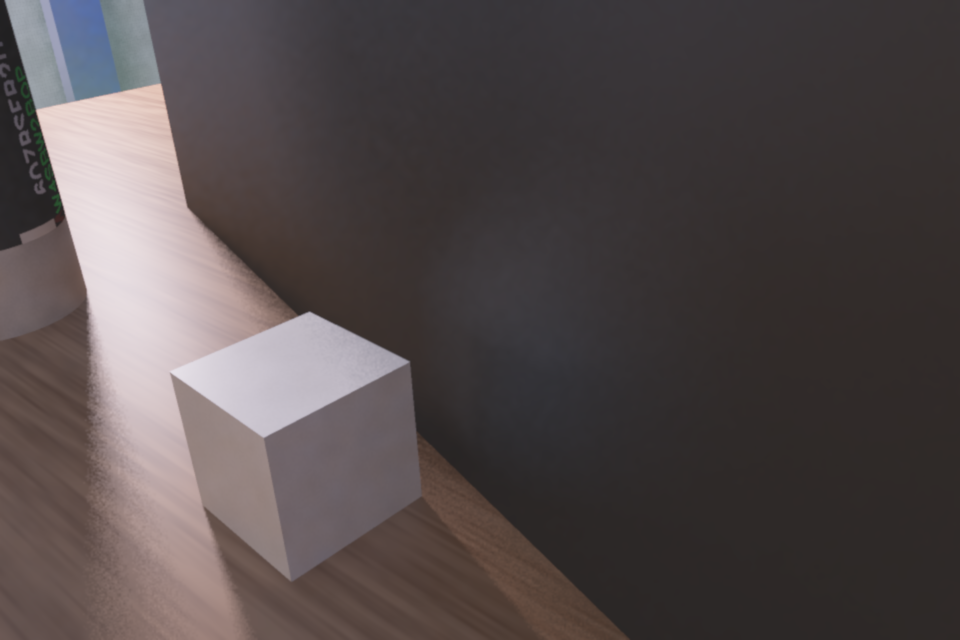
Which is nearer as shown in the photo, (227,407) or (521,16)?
(521,16)

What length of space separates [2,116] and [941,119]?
1.160ft

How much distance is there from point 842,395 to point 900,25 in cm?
5.6

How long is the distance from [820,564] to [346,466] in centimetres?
13.1

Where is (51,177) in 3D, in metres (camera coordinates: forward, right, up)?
(0.378, -0.194, 0.065)

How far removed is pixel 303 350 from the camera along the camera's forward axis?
0.819 ft

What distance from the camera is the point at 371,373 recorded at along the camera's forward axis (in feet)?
0.78

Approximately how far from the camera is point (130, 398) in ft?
1.06

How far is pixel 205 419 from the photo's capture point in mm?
235

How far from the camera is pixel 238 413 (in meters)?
0.22

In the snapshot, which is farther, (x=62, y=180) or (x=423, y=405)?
(x=62, y=180)

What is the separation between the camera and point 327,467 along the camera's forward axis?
23.0 cm

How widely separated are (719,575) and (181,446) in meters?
0.20

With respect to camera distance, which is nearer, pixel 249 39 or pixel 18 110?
pixel 249 39

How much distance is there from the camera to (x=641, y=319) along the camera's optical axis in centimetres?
17.1

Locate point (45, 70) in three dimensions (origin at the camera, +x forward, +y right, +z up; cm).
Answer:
(363.2, -189.3, 108.7)

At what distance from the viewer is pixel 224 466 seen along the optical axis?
23.8 centimetres
